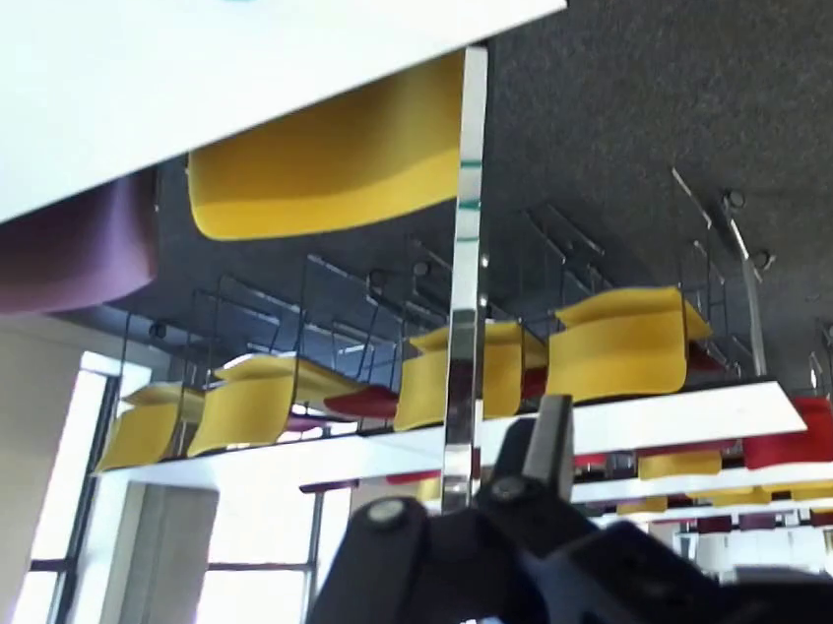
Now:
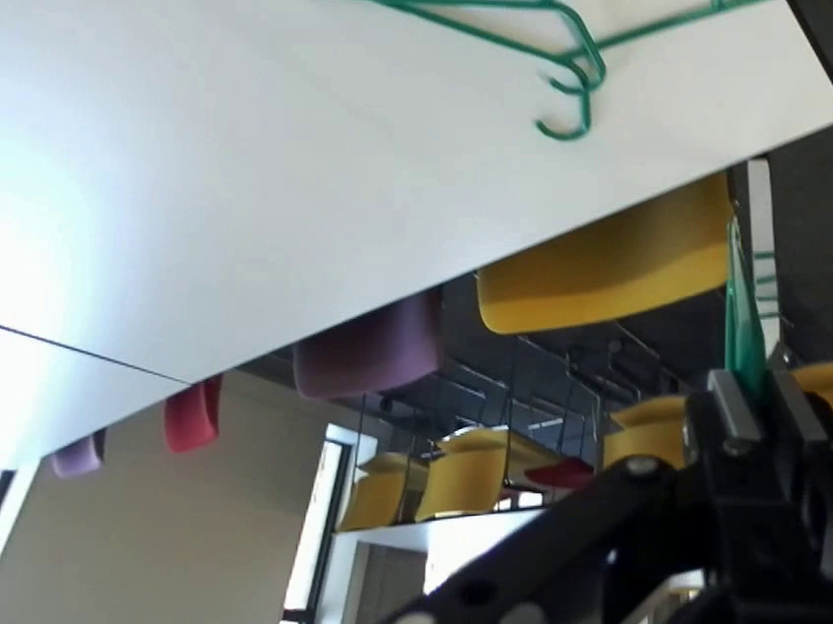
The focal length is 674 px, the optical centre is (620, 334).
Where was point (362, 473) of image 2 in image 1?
[126, 406]
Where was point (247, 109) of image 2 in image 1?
out of view
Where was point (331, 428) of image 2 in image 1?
[88, 357]
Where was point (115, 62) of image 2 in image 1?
out of view
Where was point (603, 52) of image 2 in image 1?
out of view
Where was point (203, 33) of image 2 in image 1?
out of view
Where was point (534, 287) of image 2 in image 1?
[256, 189]
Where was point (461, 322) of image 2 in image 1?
hidden
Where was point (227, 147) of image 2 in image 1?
out of view
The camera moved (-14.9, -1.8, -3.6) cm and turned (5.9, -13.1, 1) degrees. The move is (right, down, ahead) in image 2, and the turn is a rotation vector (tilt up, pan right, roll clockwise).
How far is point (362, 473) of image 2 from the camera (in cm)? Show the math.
Same point in image 1: (126, 406)
Lens distortion: small
Corrected for the turn = (126, 406) rotated by (-5.9, 13.1, -1) degrees = (328, 471)
Parallax in x = 328 - 362 = -34 px
Pixels from centre = 328 - 620 = -292 px
Depth = (focal length × move right - pixels from centre × move ahead) / parallax = (674 × (-14.9) - (-292) × (-3.6)) / (-34) = (-10042.6 - 1051.2) / (-34) = -11093.8 / (-34) = 326.3 cm
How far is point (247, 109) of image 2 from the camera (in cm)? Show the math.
Same point in image 1: out of view, so can't triangulate
Depth ≈ 73.5 cm
